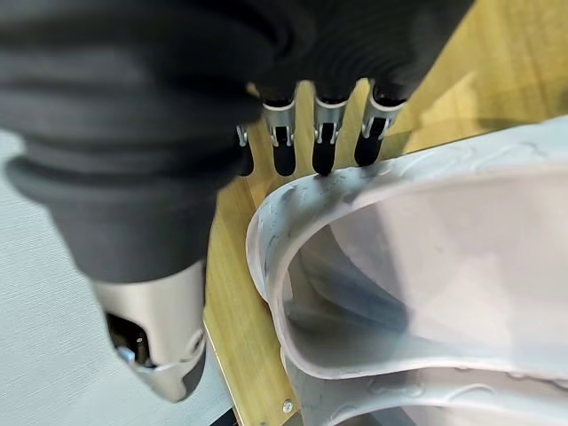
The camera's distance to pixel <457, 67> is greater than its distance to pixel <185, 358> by 9.6 cm.
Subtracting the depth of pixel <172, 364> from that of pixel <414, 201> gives 6.8 cm.
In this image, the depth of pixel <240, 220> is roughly 22.8 cm.
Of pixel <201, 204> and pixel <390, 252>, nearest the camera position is pixel <201, 204>.
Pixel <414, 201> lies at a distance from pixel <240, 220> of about 13.1 cm.
